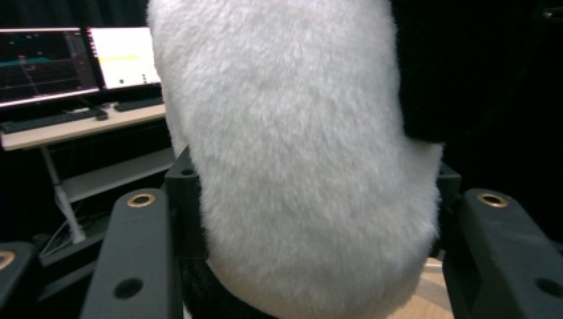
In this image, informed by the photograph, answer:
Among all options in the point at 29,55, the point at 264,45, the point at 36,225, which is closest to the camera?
the point at 264,45

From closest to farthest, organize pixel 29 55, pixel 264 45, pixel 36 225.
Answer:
pixel 264 45
pixel 29 55
pixel 36 225

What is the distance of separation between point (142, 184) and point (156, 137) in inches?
16.36

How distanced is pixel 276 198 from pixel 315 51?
0.112 ft

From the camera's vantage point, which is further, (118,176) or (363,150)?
(118,176)

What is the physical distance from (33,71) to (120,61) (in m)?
0.41

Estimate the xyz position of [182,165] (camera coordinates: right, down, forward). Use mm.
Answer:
(-28, 2, 81)

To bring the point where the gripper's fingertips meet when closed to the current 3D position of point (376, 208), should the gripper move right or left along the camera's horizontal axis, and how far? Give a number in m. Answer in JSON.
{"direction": "right", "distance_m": 0.017}

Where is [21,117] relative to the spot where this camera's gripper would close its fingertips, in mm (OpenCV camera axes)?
(-1361, -216, 1386)

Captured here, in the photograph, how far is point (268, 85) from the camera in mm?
64

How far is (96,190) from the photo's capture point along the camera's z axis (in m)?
1.75

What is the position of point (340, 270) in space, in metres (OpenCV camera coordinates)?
(0.014, 0.027, 0.070)

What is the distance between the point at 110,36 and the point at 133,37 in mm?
119

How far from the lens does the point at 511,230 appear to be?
64 mm

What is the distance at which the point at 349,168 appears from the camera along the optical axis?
65 millimetres

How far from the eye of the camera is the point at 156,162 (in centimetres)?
201.0

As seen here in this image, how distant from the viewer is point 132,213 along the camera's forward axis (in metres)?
0.07

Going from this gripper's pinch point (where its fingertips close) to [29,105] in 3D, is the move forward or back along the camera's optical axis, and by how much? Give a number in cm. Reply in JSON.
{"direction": "forward", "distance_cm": 139.4}

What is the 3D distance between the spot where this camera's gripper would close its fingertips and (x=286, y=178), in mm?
43

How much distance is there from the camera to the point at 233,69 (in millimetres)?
65

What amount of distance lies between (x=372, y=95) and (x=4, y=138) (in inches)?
66.20

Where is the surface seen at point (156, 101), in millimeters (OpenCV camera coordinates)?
(-761, -352, 1740)

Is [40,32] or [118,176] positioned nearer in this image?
[40,32]

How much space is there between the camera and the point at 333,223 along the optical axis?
0.07 metres

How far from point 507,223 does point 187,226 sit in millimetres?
79

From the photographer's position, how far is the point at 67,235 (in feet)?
5.73

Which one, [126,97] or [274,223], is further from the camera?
[126,97]
